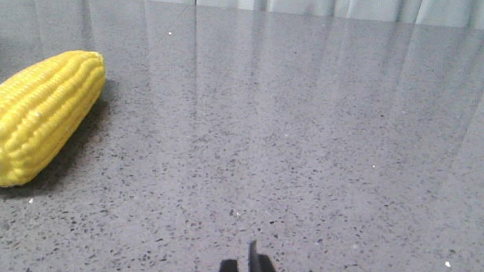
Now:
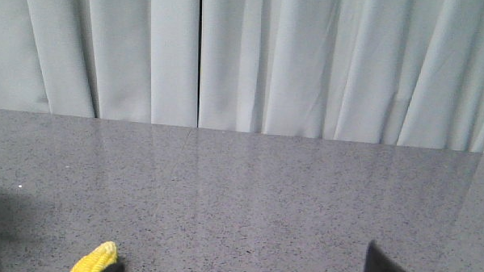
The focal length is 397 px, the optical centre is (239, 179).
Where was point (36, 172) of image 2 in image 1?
[15, 23]
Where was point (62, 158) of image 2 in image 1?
[44, 16]
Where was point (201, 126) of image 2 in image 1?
[199, 4]
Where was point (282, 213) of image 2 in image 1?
[293, 60]
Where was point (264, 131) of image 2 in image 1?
[269, 9]
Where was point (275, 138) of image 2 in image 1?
[282, 14]
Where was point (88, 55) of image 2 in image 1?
out of view
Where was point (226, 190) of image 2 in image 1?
[229, 44]
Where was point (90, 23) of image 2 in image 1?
out of view
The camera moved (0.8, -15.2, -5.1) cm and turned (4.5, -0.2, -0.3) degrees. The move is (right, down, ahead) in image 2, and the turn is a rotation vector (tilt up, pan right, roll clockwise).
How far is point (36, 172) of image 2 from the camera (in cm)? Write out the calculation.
Same point in image 1: (15, 23)
Lens distortion: small
Corrected for the turn = (15, 23) rotated by (-4.5, 0.2, 0.3) degrees = (24, 57)
Parallax in y = 57 - 172 = -115 px
Pixels from centre = 57 - 179 = -122 px
Depth = (focal length × move down - pixels from centre × move ahead) / parallax = (397 × (-15.2) - (-122) × (-5.1)) / (-115) = (-6034.4 - 622.2) / (-115) = -6656.6 / (-115) = 57.9 cm
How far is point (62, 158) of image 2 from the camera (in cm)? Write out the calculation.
Same point in image 1: (44, 16)
Lens distortion: small
Corrected for the turn = (44, 16) rotated by (-4.5, 0.2, 0.3) degrees = (52, 51)
Parallax in y = 51 - 158 = -107 px
Pixels from centre = 51 - 179 = -128 px
Depth = (focal length × move down - pixels from centre × move ahead) / parallax = (397 × (-15.2) - (-128) × (-5.1)) / (-107) = (-6034.4 - 652.8) / (-107) = -6687.2 / (-107) = 62.5 cm
